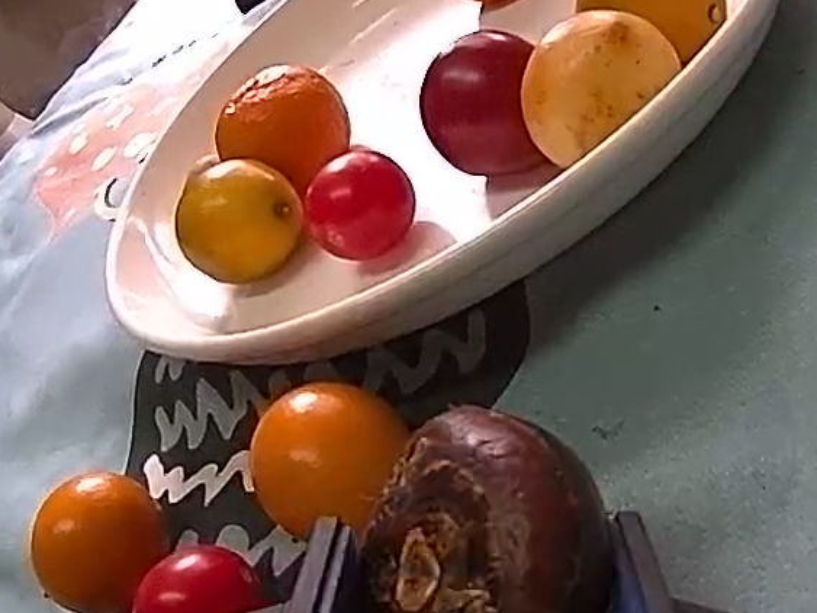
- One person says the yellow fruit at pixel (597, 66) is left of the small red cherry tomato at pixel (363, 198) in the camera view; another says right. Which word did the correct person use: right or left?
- right
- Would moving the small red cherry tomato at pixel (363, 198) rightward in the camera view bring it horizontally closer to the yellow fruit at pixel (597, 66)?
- yes
